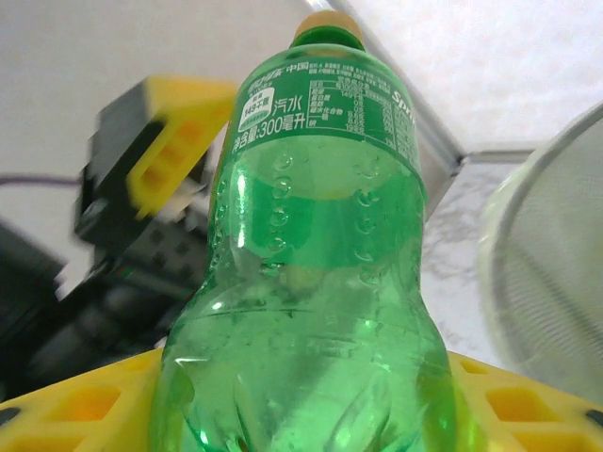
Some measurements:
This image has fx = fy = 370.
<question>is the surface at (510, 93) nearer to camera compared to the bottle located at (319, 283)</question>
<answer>No</answer>
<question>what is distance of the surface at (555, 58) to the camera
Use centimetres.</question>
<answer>Approx. 48.7 centimetres</answer>
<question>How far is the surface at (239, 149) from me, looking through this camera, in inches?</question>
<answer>Approx. 3.3 inches</answer>
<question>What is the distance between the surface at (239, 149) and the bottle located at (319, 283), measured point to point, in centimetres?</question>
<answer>Approx. 3.7 centimetres</answer>
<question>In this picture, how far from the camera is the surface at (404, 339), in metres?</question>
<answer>Approx. 0.068 metres</answer>
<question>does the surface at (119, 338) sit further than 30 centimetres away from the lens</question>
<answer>No</answer>
